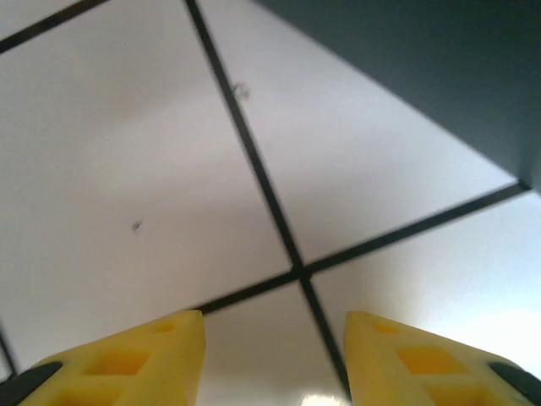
Query: Let me know the depth of point (373, 353).
[1] 14.8 cm [2] 6.9 cm
Result: 2
Query: Depth-wise, which is further back, point (449, 369) or point (301, 61)?
[1] point (449, 369) [2] point (301, 61)
Result: 2
Query: Point (93, 151) is how far from the camera?
[1] 6.1 cm [2] 10.3 cm [3] 17.4 cm
Result: 2
Query: How far from the camera would you say point (149, 131) is?
[1] 33.8 cm [2] 18.5 cm [3] 5.5 cm [4] 10.1 cm
Result: 4
Query: So how far away from us is point (439, 325) in this picture?
[1] 15.2 cm [2] 9.5 cm
Result: 2
Query: Give me the range from the camera to point (298, 190).
[1] 6.8 cm [2] 9.8 cm [3] 3.3 cm [4] 4.7 cm
Result: 2
